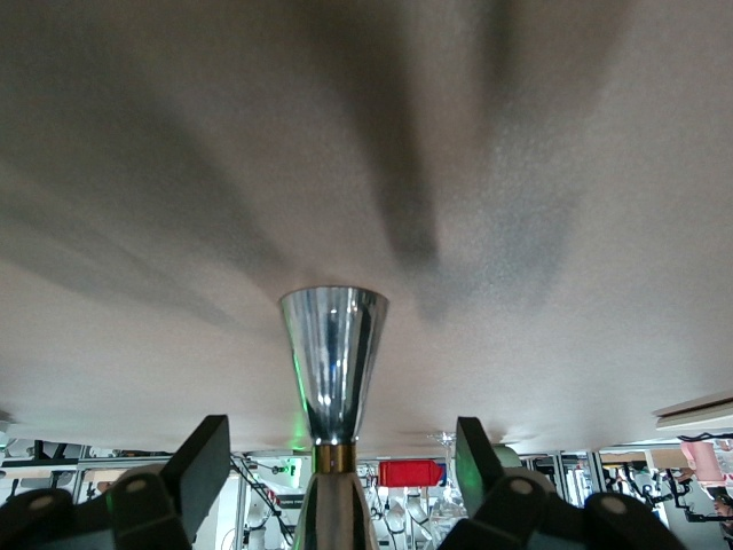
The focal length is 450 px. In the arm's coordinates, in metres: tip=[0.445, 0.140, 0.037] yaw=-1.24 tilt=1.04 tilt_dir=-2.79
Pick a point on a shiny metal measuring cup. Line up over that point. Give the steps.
Shiny metal measuring cup: at (333, 361)
Where the gripper would land: (340, 326)
Offset right in the picture ≈ 0.000 m
Offset up in the picture ≈ 0.028 m (measured parallel to the ground, though from here the point appears below the landing spot)
Picture right, in the arm's axes = (cos(yaw), sin(yaw)) = (cos(-1.24), sin(-1.24)) = (0.325, -0.946)
Picture up, in the arm's axes = (-sin(yaw), cos(yaw)) = (0.946, 0.325)
Move = offset right * picture right + offset up * picture up = 0.000 * (0.325, -0.946) + 0.028 * (0.946, 0.325) = (0.026, 0.009) m
Target = tip + move = (0.445, 0.140) + (0.026, 0.009) = (0.471, 0.149) m
Distance to move = sqrt(0.026^2 + 0.009^2) = 0.028 m
Lined up before moving (within 0.02 m)? 0.028 >= 0.02, so no
